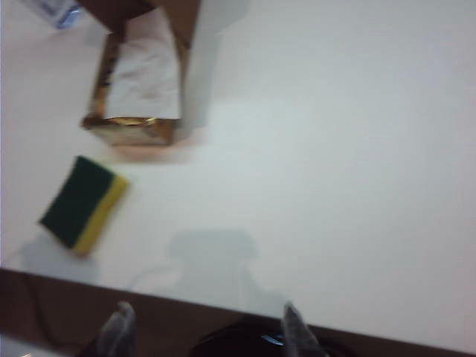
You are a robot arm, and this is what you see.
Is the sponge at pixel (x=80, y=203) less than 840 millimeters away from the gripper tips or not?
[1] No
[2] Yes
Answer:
2
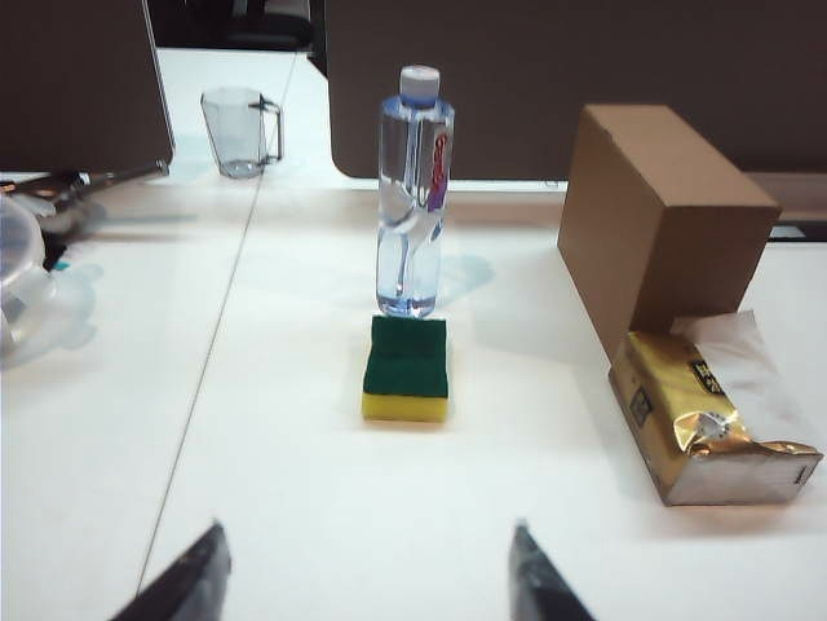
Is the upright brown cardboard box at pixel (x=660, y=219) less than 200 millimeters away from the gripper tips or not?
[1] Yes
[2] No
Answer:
2
